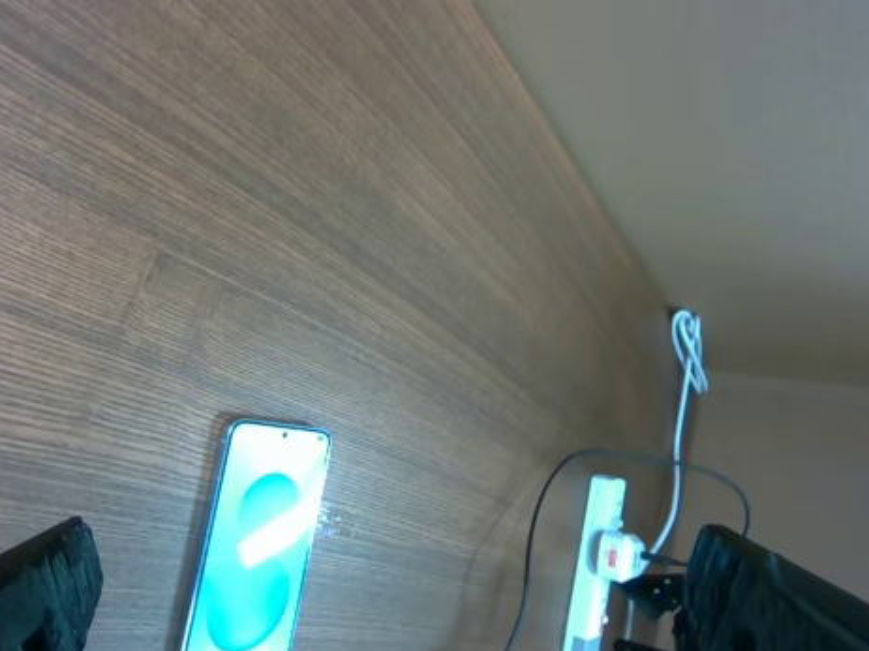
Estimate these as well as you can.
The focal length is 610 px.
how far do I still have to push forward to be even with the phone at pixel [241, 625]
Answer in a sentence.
Looking down the gripper's axis, the fingertips are behind the phone at pixel [241, 625] by 146 mm.
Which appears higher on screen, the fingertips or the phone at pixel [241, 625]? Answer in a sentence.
The fingertips are higher in the 2D image.
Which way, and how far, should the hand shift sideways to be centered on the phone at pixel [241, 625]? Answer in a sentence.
The lateral shift required before the jaws line up with the phone at pixel [241, 625] is 83 mm to the left.
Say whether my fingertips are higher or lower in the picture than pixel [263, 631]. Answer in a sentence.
In the picture, the fingertips appear higher than pixel [263, 631].
